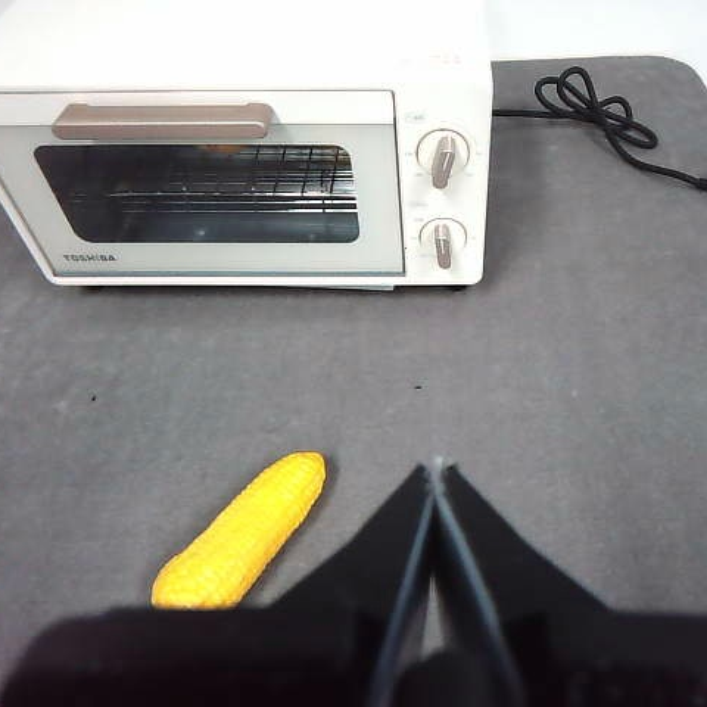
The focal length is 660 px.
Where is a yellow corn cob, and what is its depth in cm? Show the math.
Pixel: (211, 575)
Endpoints: (220, 513), (267, 562)
Size in the image = √((267 - 220)² + (562 - 513)²) = 68 px
True size ≈ 4.1 cm
Distance from the camera = focal length · true size / size in the image = 660 · 4.1 / 68 = 39.8 cm
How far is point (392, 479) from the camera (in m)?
0.466
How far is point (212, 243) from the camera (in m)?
0.529
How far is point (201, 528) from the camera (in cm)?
44.1
